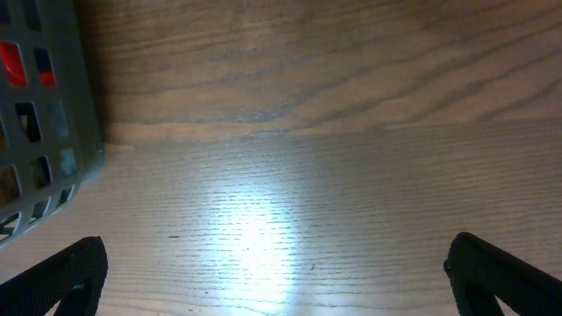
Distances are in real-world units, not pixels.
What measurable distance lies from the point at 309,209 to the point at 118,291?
22.4 centimetres

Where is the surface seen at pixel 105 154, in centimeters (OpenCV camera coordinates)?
(-16.0, -0.2, 26.2)

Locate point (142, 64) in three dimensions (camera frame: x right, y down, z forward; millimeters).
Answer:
(-114, -77, 237)

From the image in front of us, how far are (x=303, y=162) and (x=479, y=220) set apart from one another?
0.149 meters

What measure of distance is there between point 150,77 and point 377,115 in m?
0.188

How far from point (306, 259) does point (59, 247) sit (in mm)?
259

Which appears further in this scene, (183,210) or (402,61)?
(183,210)

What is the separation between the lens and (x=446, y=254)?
0.237 m

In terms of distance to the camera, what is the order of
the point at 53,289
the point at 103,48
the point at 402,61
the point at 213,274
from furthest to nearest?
the point at 213,274, the point at 103,48, the point at 402,61, the point at 53,289

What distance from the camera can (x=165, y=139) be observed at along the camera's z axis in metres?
0.250

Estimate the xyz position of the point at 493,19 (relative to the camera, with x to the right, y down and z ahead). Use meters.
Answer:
(0.148, -0.094, 0.194)

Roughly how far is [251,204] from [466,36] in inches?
8.19

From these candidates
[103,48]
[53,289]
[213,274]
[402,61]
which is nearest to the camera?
[53,289]

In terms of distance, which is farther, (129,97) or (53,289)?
(129,97)

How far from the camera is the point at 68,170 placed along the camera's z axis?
215 millimetres

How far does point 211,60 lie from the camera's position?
0.747 ft

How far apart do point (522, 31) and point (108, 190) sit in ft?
1.173

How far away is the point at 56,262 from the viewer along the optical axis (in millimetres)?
71

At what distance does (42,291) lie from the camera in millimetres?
64

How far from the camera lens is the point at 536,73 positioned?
0.647 ft

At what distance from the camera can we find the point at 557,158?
208 millimetres

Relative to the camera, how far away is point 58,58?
0.211m

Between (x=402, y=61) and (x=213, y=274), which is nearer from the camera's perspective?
(x=402, y=61)
